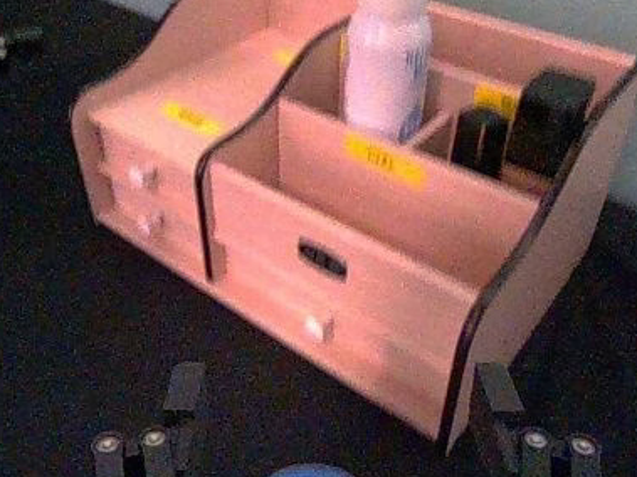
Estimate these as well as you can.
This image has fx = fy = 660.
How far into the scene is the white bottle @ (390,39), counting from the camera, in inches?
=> Its depth is about 12.6 inches.
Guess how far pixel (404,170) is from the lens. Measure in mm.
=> I'd say 340 millimeters.
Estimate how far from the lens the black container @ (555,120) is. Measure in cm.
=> About 29.7 centimeters.
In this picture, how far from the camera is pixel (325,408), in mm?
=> That's 344 millimeters.
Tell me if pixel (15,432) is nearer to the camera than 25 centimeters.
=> No.
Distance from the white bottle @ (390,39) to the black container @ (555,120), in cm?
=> About 8.8 centimeters.
